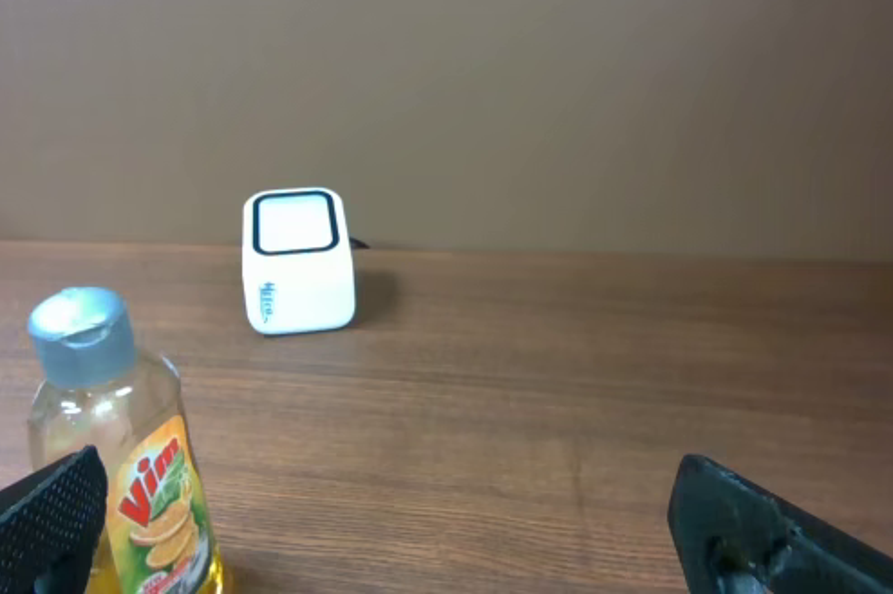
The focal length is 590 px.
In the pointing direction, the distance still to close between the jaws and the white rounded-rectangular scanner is 15 inches.
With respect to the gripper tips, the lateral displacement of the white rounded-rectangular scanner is 3 inches left.
